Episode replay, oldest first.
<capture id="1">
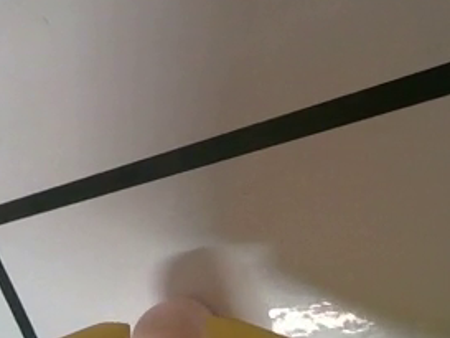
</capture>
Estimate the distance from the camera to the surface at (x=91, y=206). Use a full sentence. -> The surface at (x=91, y=206) sits 11.5cm from the camera.
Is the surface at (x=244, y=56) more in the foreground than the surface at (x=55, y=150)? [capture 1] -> Yes
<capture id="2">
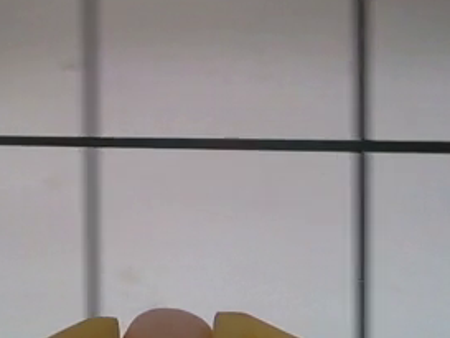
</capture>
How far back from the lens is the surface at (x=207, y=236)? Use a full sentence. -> Relative to the camera, the surface at (x=207, y=236) sits at a depth of 23.7cm.
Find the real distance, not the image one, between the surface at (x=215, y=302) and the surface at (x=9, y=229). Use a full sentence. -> The Euclidean distance from the surface at (x=215, y=302) to the surface at (x=9, y=229) measures 9.0cm.
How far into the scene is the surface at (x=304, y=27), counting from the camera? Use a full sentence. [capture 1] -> The scene depth at the surface at (x=304, y=27) is 8.9cm.
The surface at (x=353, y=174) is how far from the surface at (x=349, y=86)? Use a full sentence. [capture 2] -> The distance of the surface at (x=349, y=86) from the surface at (x=353, y=174) is about 2.9cm.
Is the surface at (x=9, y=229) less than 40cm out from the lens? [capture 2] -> Yes
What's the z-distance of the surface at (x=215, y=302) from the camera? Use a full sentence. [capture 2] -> The surface at (x=215, y=302) lies at roughly 23.9cm from the camera.
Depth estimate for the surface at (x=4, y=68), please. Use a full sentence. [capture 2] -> Relative to the camera, the surface at (x=4, y=68) sits at a depth of 25.5cm.
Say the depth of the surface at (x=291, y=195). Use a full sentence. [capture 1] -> The picture puts the surface at (x=291, y=195) at a depth of 9.9cm.
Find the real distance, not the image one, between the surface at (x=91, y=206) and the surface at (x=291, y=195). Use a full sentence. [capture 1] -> The direct distance between the surface at (x=91, y=206) and the surface at (x=291, y=195) works out to 3.7cm.
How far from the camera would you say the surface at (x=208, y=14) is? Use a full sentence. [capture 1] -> Measured from the camera, the surface at (x=208, y=14) is 9.3cm away.
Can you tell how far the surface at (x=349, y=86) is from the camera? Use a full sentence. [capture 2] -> The distance from the camera to the surface at (x=349, y=86) is 21.8cm.
